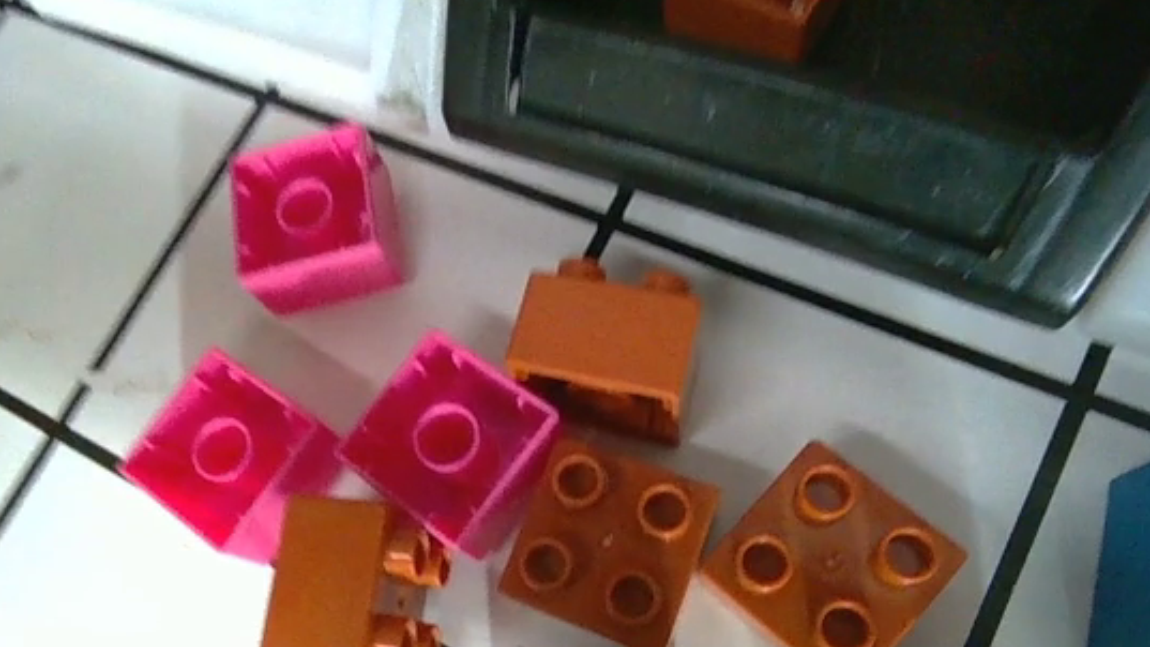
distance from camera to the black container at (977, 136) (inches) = 5
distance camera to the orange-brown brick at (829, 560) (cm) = 14
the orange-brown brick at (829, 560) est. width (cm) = 3
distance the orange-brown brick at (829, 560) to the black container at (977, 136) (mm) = 71
